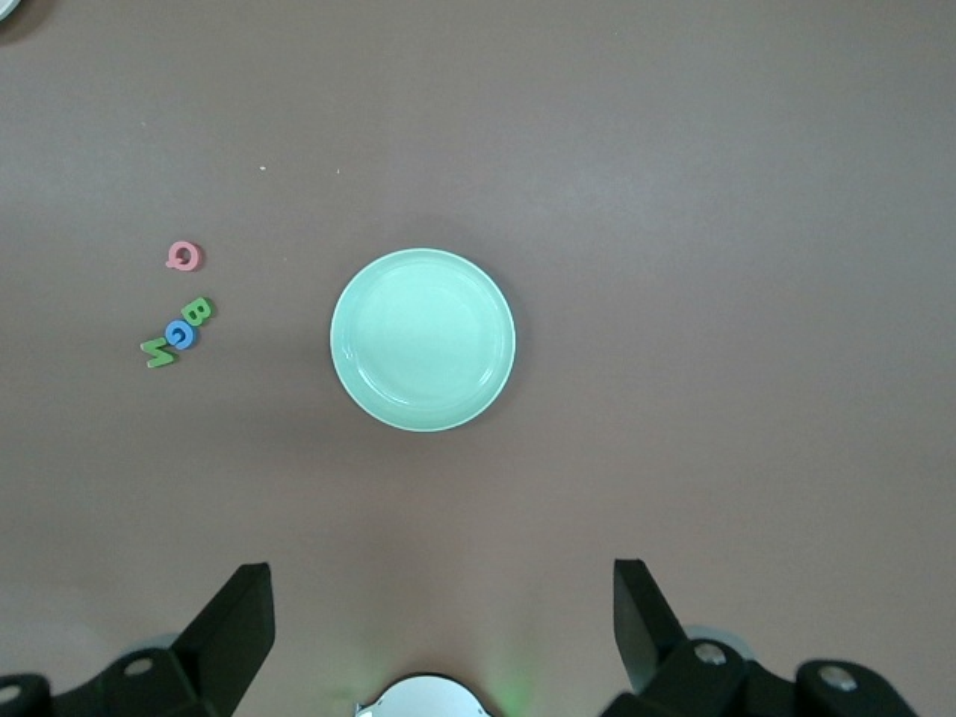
Q: Edge to edge, how wide is the green plate (centimetres)? Roughly is fine. Write numbers in words.
A: twenty centimetres
